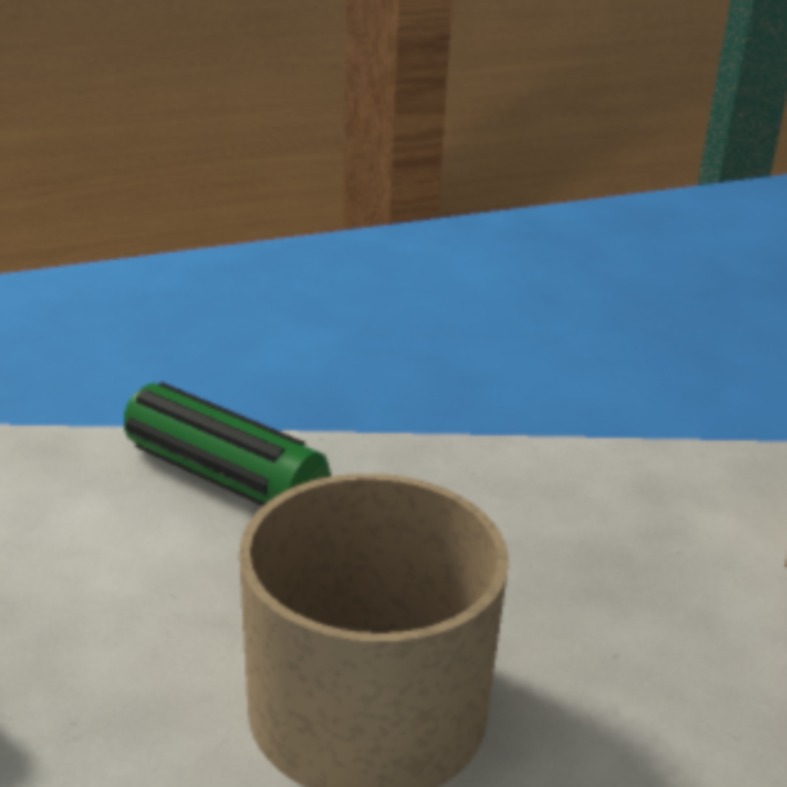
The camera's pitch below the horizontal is 31 deg.
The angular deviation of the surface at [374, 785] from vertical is 1 deg.
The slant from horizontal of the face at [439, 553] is 89 deg.
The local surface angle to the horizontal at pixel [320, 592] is 89 deg.
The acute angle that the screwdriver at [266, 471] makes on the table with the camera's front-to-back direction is 57 deg.
